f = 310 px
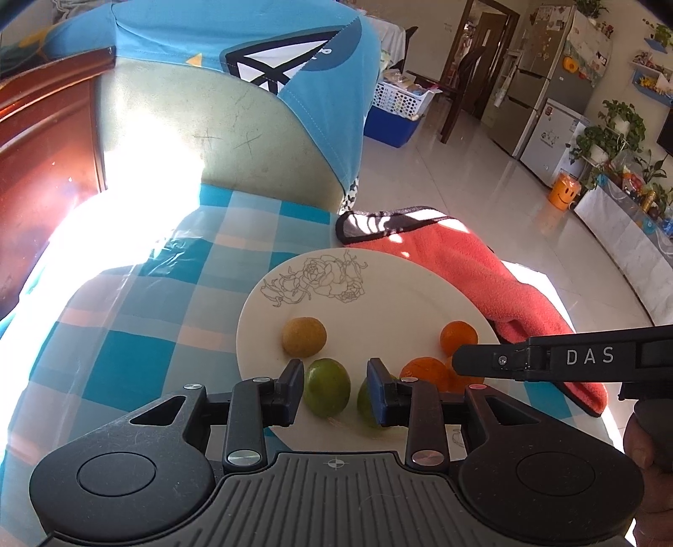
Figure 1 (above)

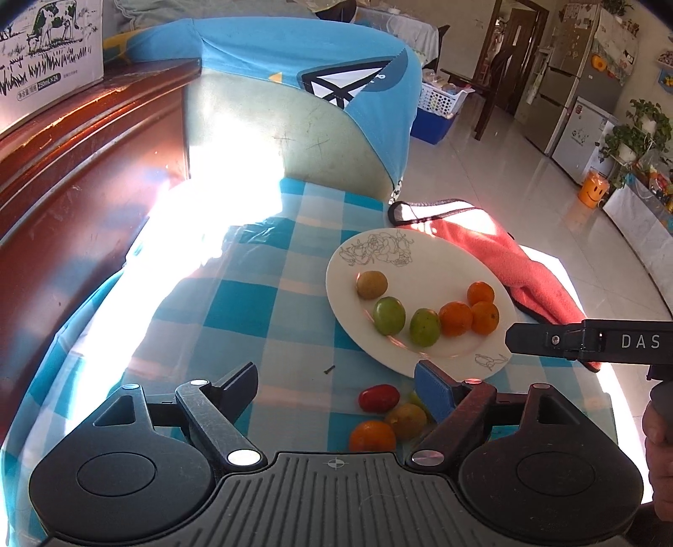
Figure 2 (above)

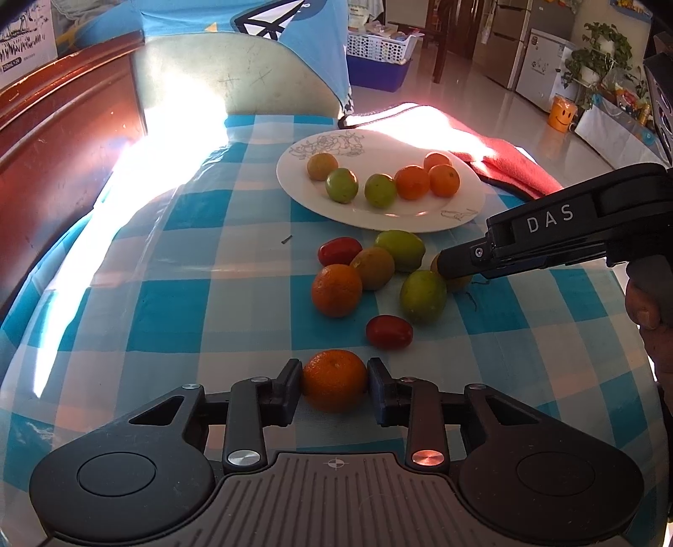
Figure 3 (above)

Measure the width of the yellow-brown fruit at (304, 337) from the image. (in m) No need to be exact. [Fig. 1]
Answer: 0.03 metres
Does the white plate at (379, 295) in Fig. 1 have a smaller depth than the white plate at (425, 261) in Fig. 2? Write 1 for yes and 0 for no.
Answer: 1
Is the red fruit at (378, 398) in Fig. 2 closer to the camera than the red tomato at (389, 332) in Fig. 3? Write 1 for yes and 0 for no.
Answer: 0
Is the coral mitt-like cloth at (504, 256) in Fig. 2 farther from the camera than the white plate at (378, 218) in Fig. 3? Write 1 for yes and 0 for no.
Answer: 1
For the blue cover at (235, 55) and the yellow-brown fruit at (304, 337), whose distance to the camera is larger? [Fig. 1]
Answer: the blue cover
